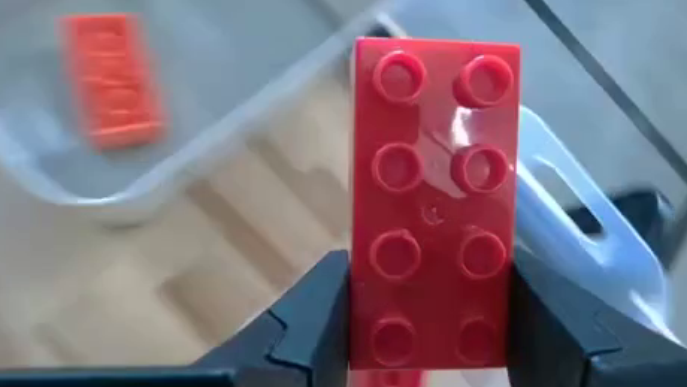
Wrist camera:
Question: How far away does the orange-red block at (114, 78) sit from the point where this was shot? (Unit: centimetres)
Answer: 24.5 cm

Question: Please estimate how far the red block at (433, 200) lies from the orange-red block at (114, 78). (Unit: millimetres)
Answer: 211 mm

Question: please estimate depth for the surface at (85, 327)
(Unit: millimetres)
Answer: 230 mm

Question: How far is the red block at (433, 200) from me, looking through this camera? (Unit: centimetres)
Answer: 8.9 cm

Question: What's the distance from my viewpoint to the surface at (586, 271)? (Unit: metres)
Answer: 0.294 m

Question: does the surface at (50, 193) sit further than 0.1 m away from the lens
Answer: yes

